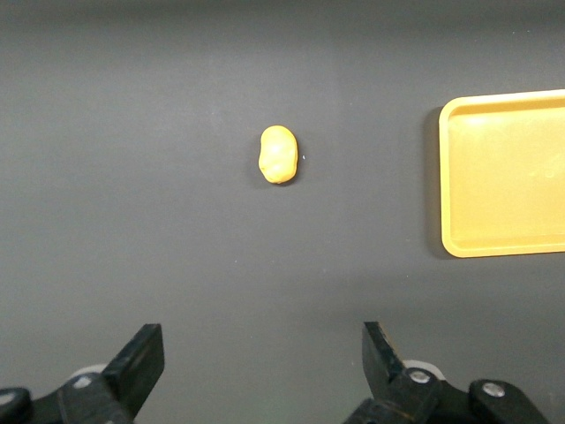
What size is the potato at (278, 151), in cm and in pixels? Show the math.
Real size ≈ 9.6 cm
Edge pixels: (278, 125), (278, 184)
Size in pixels = 184 − 125 = 59 px
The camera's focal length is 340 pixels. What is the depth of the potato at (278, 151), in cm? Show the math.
Depth = focal length × real size ÷ size in pixels = 340 × 9.6 ÷ 59 = 55.3 cm
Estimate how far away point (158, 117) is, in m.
0.599
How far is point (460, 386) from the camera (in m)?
0.626
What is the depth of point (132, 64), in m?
0.592
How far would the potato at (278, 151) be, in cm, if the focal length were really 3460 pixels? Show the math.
Depth = focal length × real size ÷ size in pixels = 3460 × 9.6 ÷ 59 = 563.0 cm
